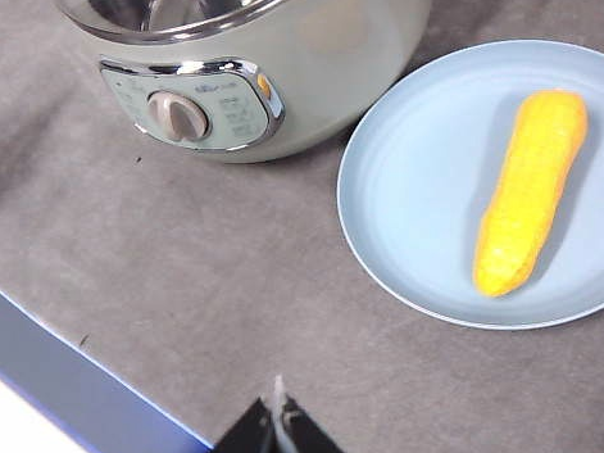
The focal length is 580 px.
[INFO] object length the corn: 5 in
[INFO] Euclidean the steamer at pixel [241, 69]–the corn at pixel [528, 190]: 7 in
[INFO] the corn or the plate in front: the corn
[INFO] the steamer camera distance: 13 in
